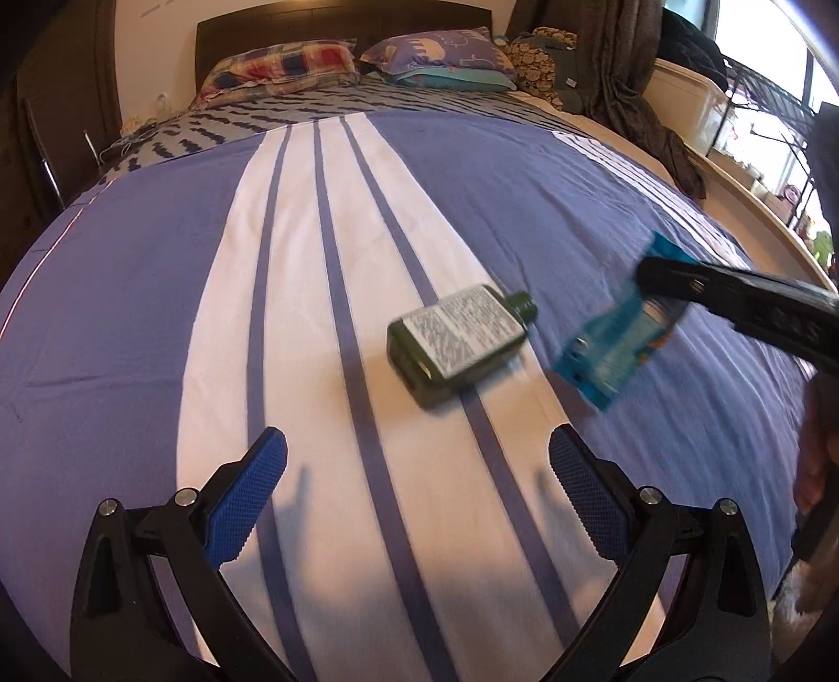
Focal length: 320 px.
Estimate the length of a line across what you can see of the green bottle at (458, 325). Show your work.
Real size ≈ 4.2 cm
Opposite edges: (443, 298), (486, 374)
Size in pixels = sqrt((486 - 443)^2 + (374 - 298)^2) = 87 px
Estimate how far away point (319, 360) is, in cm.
16.2
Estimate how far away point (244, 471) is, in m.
0.077
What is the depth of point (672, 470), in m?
0.125
